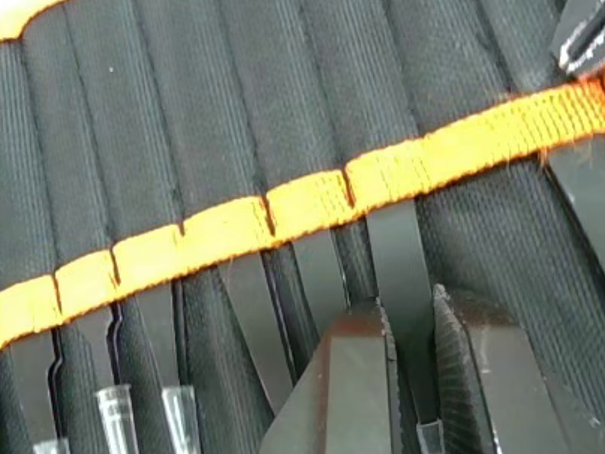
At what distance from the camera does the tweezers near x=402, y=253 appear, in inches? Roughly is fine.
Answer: 4 in.
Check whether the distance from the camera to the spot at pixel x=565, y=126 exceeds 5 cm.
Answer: Yes.
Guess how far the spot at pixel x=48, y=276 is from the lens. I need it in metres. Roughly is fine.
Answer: 0.12 m.
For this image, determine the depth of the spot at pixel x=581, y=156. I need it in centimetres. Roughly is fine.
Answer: 10 cm.
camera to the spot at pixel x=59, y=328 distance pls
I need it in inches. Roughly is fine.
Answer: 5 in.
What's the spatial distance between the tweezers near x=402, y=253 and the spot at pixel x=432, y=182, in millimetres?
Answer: 14 mm.
